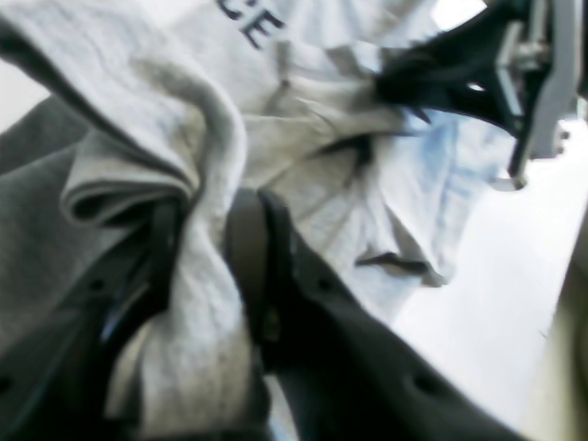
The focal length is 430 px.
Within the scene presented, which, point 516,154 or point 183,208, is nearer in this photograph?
point 183,208

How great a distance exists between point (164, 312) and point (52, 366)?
29mm

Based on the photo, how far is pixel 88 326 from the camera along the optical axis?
0.07m

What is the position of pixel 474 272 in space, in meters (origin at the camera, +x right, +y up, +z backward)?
(0.121, -0.037, -0.321)

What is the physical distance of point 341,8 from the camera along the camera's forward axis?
338 millimetres

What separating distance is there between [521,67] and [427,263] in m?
0.11

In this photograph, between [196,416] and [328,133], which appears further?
[328,133]

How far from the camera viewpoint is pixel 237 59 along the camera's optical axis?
0.27 metres

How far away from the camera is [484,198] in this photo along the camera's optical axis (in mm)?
352

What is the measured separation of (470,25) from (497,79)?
0.04 meters

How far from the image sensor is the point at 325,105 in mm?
281

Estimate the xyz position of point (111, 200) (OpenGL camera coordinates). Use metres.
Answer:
(-0.047, 0.005, -0.105)

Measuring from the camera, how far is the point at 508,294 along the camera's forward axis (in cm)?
33.2

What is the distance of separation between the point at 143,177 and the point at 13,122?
12.1cm

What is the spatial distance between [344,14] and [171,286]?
0.30m

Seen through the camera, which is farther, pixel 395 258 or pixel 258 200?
pixel 395 258

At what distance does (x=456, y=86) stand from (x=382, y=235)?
9.7 cm

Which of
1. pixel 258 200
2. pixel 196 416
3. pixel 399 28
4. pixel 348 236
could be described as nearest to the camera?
pixel 196 416

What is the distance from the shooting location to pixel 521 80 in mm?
247

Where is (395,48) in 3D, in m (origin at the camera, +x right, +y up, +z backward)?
(0.067, 0.119, -0.323)

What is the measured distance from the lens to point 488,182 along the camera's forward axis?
1.149ft

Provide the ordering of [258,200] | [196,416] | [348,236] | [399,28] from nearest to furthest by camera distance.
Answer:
1. [196,416]
2. [258,200]
3. [348,236]
4. [399,28]

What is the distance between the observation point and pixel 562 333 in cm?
165.8
